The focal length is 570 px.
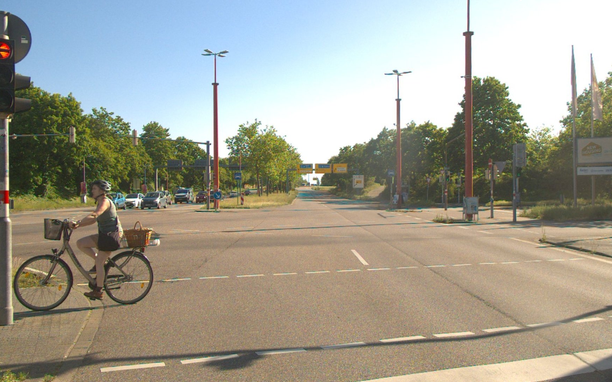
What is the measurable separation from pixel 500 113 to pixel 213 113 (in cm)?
3327

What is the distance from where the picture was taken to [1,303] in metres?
7.93

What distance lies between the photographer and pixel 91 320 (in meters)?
6.98

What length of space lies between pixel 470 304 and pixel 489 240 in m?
10.9

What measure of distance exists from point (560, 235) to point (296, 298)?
1499 centimetres

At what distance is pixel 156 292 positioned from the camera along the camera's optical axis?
7.96 meters

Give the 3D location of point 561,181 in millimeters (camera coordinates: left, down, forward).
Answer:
(-30271, -1047, 67536)

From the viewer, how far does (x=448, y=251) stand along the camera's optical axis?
49.4ft

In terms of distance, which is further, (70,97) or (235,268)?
(70,97)

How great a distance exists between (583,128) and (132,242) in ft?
197

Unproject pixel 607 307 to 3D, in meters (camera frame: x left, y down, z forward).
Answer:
(-4.20, 1.55, 7.94)

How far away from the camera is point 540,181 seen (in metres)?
67.8

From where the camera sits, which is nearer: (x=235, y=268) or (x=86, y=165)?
(x=235, y=268)

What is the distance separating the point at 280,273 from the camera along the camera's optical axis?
11120 millimetres

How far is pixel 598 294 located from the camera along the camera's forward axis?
890 centimetres

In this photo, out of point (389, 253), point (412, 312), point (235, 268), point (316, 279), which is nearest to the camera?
point (412, 312)

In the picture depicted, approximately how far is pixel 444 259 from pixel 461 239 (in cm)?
552

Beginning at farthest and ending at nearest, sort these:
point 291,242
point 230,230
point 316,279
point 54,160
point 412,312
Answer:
point 54,160 → point 230,230 → point 291,242 → point 316,279 → point 412,312

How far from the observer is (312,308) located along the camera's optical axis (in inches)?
306

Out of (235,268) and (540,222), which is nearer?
(235,268)

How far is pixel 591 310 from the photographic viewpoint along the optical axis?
7632mm

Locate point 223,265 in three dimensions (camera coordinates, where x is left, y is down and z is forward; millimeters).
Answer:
(1756, 1504, 12018)

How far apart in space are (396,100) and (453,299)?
158 feet
